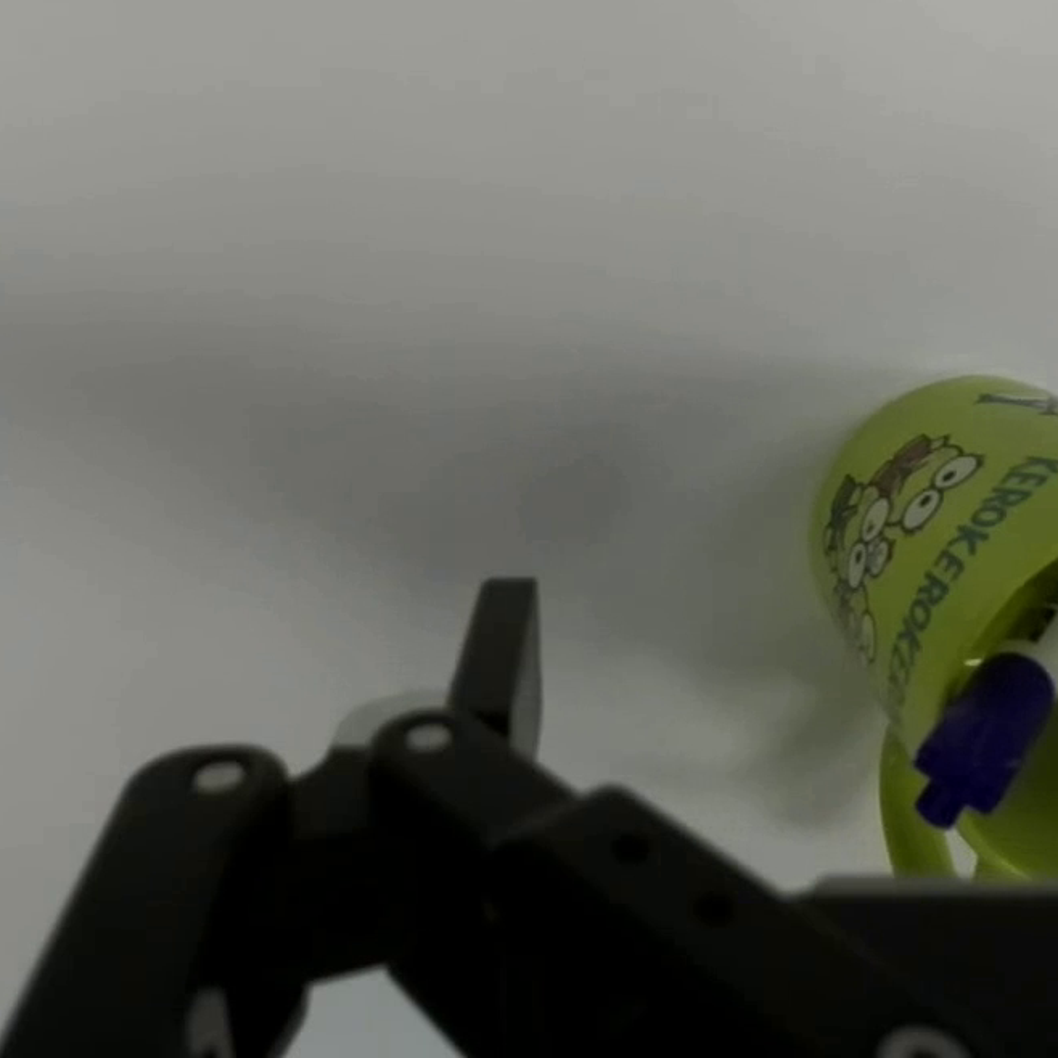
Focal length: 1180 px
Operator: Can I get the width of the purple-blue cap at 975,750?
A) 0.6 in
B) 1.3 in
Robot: A
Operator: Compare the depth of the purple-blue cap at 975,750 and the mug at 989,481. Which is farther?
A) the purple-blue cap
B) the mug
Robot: B
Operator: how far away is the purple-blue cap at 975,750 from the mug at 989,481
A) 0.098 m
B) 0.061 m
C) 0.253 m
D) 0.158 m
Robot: B
